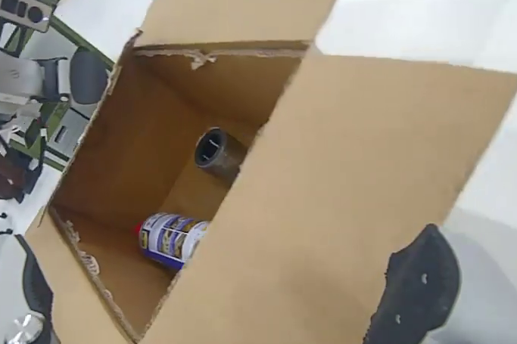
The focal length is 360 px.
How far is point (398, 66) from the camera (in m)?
0.17
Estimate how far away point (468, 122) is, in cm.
14.2
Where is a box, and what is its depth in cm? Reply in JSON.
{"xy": [123, 137], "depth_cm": 49.4}
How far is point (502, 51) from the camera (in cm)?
29.3
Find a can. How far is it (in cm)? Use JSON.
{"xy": [175, 238], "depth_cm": 40.8}
